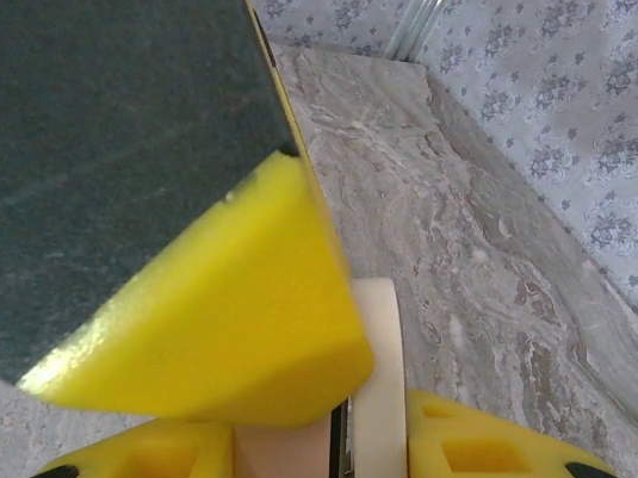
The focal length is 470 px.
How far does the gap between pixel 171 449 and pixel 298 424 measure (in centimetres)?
2.1

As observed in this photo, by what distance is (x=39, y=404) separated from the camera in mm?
246

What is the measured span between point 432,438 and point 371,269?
33.2cm

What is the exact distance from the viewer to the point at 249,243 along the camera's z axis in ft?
0.145

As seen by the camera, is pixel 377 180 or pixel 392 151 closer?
pixel 377 180

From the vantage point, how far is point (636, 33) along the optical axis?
0.498 m

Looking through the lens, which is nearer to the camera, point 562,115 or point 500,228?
point 500,228

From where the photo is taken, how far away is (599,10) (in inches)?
20.78

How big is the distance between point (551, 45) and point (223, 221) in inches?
25.89

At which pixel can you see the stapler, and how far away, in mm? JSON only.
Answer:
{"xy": [378, 403], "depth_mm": 68}

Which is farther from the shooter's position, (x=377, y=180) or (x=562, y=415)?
(x=377, y=180)

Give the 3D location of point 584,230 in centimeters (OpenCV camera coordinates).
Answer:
(32.1, -1.0, 56.0)

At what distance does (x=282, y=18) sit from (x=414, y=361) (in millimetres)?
521

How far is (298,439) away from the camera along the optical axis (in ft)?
0.227

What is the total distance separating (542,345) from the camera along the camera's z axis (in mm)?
419

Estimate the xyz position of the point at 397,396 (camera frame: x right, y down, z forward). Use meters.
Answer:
(0.012, 0.023, 0.069)

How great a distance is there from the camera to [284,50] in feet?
1.988

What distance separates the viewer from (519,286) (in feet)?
1.516
